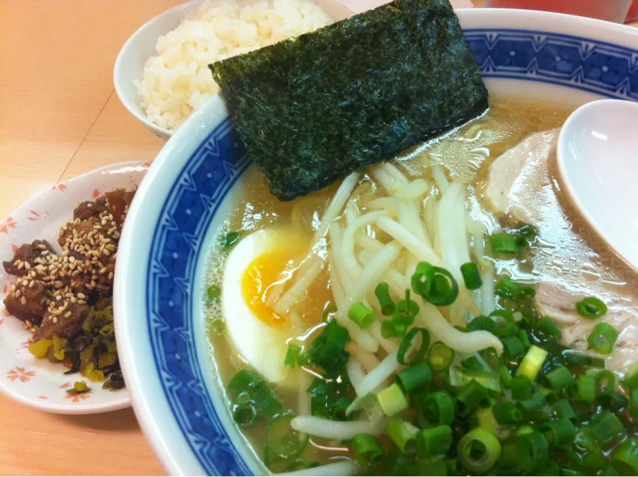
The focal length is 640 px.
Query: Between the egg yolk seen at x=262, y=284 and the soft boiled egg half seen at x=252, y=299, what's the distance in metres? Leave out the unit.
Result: 0.007
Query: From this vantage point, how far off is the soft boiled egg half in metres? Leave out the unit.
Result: 0.222
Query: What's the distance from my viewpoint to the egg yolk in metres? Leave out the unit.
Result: 0.226
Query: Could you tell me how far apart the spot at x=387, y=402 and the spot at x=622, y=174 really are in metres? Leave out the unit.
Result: 0.135
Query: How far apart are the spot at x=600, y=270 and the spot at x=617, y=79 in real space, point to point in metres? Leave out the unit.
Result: 0.075
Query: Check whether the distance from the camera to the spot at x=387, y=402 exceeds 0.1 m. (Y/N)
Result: Y
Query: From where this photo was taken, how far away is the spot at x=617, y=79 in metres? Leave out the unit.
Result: 0.244
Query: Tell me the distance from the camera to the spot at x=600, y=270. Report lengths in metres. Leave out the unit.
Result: 0.226
